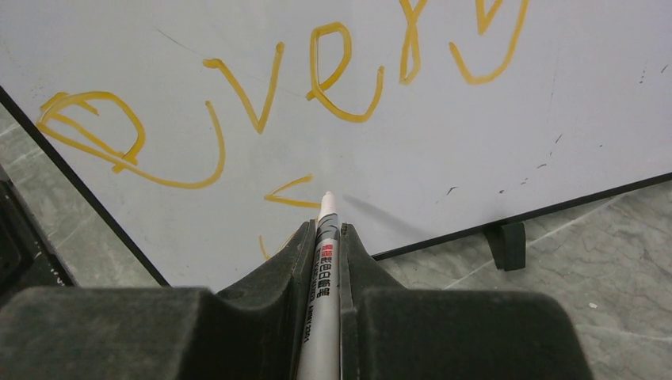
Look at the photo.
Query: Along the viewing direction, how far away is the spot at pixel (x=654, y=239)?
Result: 21.5 centimeters
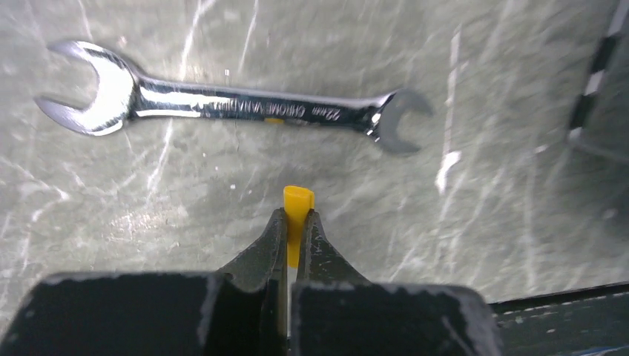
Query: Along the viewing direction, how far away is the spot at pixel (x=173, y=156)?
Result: 18.9 centimeters
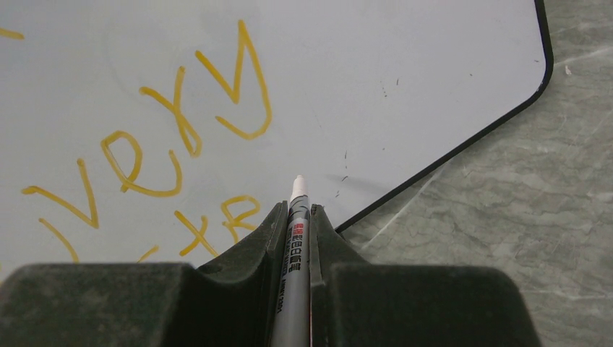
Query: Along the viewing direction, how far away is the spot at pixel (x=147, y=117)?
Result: 17.4 centimeters
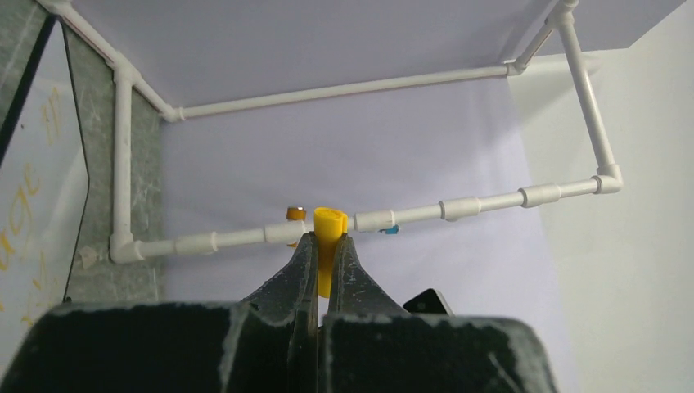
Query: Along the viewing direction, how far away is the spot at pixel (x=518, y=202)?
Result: 60.6 centimeters
